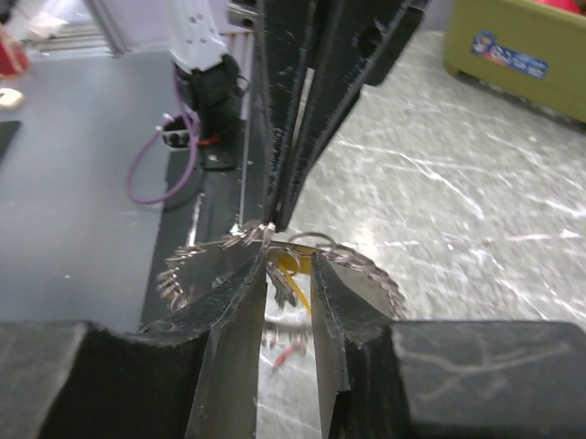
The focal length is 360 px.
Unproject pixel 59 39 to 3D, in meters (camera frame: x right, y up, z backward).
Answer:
(-0.563, 0.419, -0.834)

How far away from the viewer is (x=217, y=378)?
0.070 m

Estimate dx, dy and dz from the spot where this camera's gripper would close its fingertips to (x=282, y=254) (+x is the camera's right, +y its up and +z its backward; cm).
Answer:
(-0.3, 0.1, -2.1)

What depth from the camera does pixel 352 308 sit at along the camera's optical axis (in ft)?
0.291

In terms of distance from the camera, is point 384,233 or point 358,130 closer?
point 384,233

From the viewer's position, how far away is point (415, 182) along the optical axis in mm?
547

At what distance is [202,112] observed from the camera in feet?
1.869

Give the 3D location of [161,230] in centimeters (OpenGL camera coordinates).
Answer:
(-20.3, -1.8, -52.6)

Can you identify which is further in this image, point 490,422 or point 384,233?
point 384,233

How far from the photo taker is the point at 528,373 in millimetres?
31

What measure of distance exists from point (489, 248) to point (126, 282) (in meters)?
0.492

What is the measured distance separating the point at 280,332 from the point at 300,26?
15.09 inches

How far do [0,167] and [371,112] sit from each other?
0.656m

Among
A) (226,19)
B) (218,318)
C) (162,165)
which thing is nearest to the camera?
(218,318)

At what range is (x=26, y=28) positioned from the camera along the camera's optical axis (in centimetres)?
86.1

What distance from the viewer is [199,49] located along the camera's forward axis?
1.552ft

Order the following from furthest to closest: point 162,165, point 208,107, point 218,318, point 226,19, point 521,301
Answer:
point 226,19
point 162,165
point 208,107
point 521,301
point 218,318

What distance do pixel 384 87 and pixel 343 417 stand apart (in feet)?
2.248

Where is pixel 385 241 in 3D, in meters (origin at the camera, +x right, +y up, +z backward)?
(0.119, -0.033, -0.495)

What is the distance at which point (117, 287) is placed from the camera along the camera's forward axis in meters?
0.482

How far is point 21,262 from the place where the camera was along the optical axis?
0.513m

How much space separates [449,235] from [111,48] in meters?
0.780

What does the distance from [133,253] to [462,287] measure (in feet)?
1.470

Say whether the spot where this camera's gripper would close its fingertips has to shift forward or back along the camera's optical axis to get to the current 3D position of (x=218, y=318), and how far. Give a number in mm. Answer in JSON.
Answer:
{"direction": "back", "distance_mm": 68}

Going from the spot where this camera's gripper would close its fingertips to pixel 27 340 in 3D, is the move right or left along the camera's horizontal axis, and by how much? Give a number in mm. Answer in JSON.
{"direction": "left", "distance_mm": 20}

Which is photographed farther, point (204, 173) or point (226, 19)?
point (226, 19)

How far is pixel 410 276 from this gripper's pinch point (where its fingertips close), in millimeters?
355
